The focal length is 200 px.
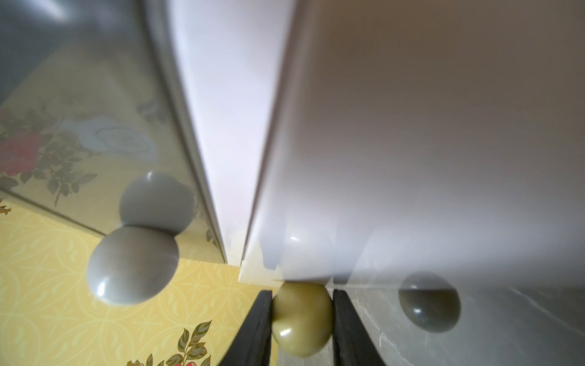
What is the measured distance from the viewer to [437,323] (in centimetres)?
10.0

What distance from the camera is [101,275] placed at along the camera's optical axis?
7.3 cm

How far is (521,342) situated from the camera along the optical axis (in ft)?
0.33

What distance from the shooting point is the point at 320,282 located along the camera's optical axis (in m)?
0.10

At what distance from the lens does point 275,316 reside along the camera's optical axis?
85 millimetres

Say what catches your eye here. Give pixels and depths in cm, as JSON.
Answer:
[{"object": "olive knob", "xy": [301, 316], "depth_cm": 8.3}]

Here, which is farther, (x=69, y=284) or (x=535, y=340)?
(x=69, y=284)

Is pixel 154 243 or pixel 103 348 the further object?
pixel 103 348

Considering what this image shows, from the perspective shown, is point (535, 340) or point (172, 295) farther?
point (172, 295)

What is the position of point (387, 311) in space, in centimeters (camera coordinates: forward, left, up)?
(18.9, -8.1, -10.9)

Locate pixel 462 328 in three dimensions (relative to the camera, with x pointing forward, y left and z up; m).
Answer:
(0.126, -0.101, -0.083)

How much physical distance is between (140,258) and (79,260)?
717mm

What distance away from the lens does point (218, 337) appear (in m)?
0.56

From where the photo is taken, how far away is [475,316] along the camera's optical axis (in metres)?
0.12

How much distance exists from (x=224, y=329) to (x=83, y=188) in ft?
2.12

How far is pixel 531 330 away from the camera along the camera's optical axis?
0.321ft

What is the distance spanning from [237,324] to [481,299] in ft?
2.05

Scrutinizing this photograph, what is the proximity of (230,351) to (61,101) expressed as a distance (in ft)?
0.23
